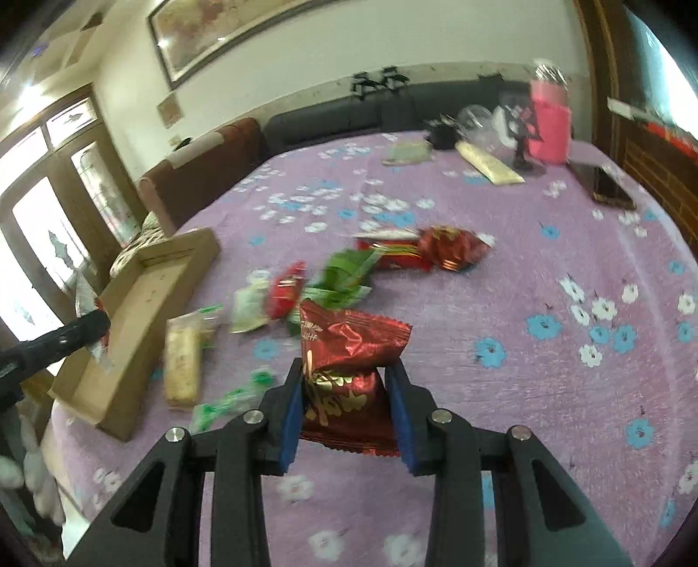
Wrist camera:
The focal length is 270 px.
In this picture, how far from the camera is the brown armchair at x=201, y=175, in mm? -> 1269
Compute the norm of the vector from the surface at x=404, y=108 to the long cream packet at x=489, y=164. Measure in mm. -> 1152
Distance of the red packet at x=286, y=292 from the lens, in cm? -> 22.2
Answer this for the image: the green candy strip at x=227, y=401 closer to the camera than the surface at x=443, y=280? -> Yes.
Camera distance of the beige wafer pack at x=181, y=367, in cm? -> 18.9
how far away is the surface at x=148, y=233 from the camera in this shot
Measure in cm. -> 207.4
